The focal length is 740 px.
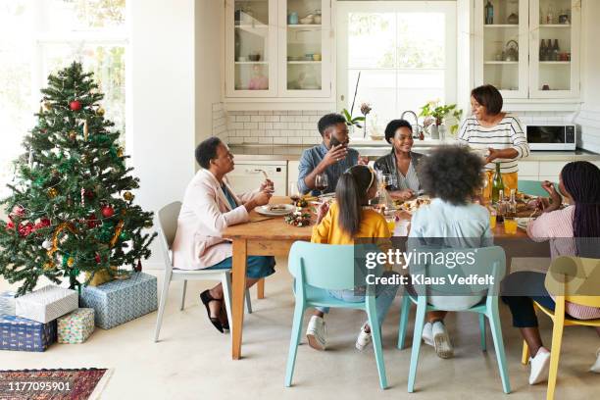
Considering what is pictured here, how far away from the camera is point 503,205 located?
4.07 m

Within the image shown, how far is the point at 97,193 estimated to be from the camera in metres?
4.55

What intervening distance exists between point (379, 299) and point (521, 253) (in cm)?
79

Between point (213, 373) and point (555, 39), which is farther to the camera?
point (555, 39)

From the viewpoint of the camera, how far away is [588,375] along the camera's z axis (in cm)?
372

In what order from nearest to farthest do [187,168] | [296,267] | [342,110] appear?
[296,267] → [187,168] → [342,110]

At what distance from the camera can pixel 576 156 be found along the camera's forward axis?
20.9ft

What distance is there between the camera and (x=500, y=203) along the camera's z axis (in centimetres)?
409

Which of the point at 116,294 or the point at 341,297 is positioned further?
the point at 116,294

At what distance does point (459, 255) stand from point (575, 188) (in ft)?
1.99

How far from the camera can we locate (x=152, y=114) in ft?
18.5

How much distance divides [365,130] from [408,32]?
3.35ft

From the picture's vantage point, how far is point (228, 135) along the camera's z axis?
23.0 ft

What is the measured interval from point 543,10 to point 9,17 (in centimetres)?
454

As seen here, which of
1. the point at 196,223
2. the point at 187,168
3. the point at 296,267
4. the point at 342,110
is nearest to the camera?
the point at 296,267

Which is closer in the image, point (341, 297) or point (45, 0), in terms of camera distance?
point (341, 297)

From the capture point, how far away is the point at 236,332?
12.9 feet

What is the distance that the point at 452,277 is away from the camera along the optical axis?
3.47m

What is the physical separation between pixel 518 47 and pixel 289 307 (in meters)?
3.33

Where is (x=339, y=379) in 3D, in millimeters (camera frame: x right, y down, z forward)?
(198, 896, 3682)

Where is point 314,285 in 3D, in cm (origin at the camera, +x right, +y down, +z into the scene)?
(7, 41, 349)

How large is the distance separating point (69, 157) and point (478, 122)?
8.91ft

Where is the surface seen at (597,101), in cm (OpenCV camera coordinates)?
(255, -84, 634)
